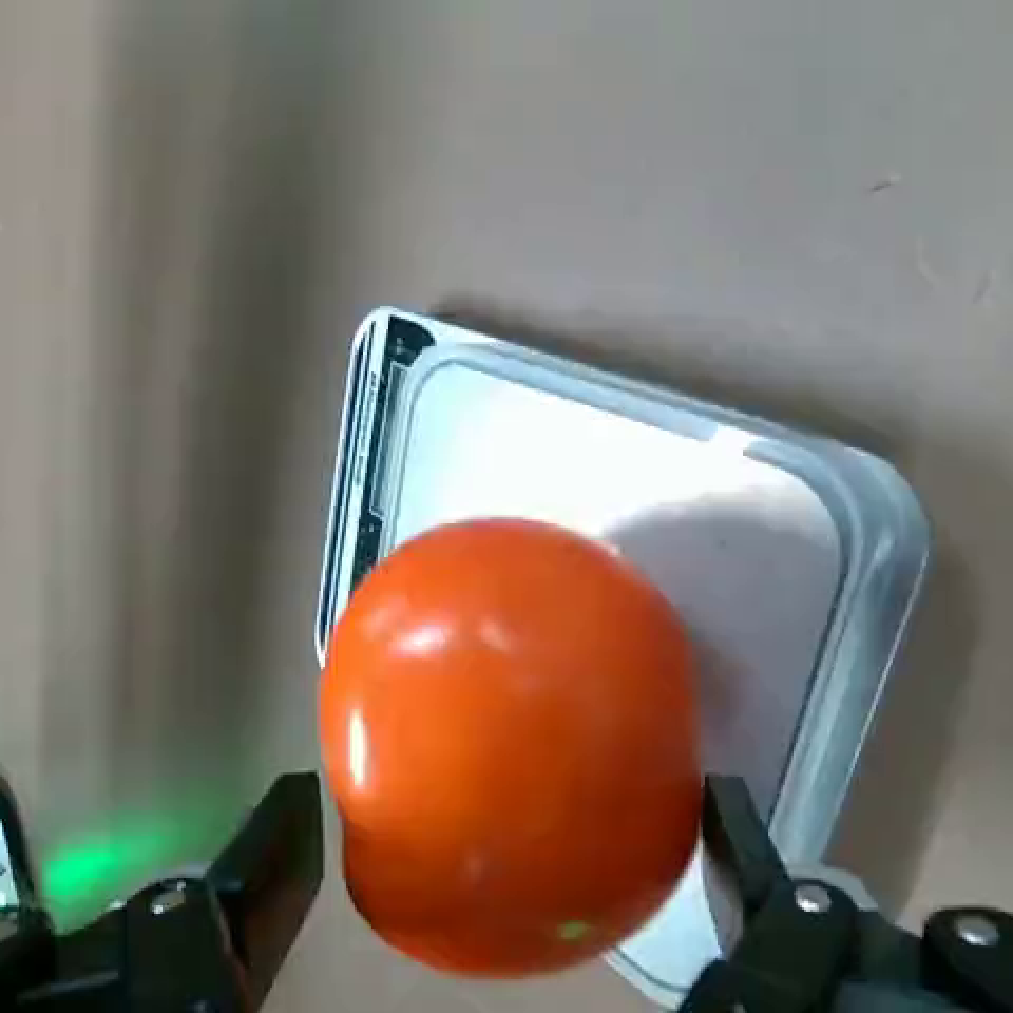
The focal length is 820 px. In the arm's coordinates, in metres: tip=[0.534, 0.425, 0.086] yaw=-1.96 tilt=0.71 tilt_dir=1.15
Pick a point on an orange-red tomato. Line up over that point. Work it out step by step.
Orange-red tomato: pixel (507, 716)
Going straight down, the gripper lands at: (515, 796)
Error right in the picture ~ 0.019 m
Error up in the picture ~ 0.026 m
Picture right, in the arm's axes = (cos(yaw), sin(yaw)) = (cos(-1.96), sin(-1.96)) = (-0.379, -0.925)
Picture up, in the arm's axes = (-sin(yaw), cos(yaw)) = (0.925, -0.379)
Move = error right * picture right + error up * picture up = 0.019 * (-0.379, -0.925) + 0.026 * (0.925, -0.379) = (0.017, -0.027) m
Target = tip + move = (0.534, 0.425) + (0.017, -0.027) = (0.551, 0.398) m
Length of the move = sqrt(0.017**2 + (-0.027)**2) = 0.032 m
Lined up before moving (within 0.02 m)? 0.032 >= 0.02, so no
